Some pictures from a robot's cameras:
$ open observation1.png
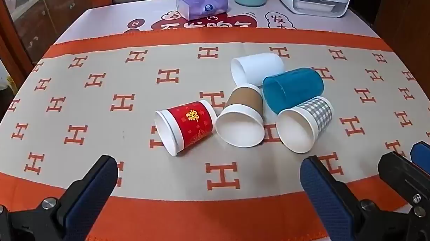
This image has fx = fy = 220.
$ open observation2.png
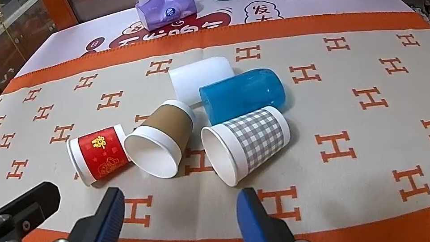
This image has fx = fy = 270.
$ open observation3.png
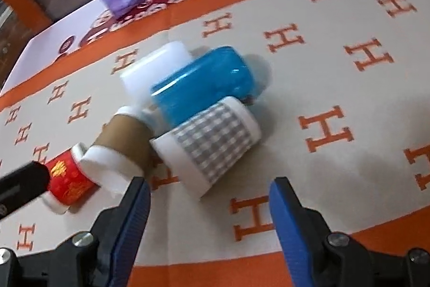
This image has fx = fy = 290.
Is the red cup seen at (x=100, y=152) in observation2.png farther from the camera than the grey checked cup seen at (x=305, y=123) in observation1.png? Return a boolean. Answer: True
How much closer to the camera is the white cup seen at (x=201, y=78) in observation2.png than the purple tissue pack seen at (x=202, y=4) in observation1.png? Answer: 8.4 inches
